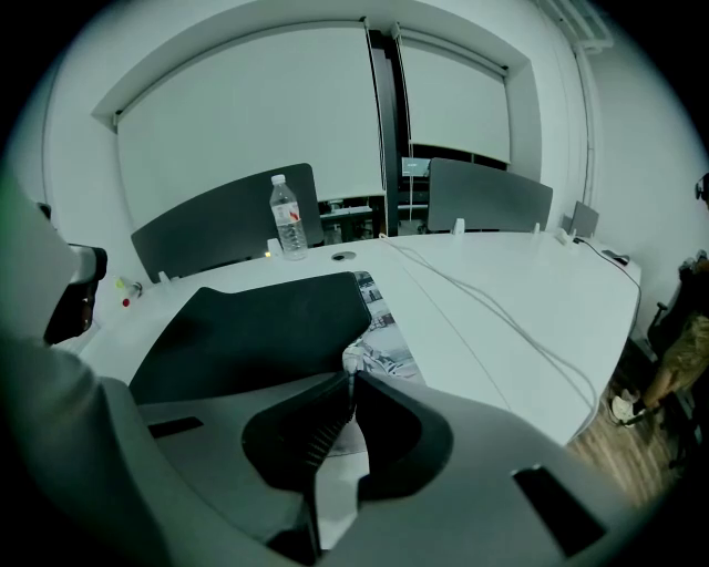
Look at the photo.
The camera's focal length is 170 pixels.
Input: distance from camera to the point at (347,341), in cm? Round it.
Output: 20 centimeters, roughly.
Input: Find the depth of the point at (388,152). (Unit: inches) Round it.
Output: Roughly 22 inches.
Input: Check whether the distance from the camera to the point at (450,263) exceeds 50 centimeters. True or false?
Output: False.
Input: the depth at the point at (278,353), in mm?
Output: The camera is 185 millimeters from the point at (278,353).
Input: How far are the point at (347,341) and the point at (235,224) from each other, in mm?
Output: It's about 500 millimeters.
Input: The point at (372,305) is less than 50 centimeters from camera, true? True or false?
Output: True.
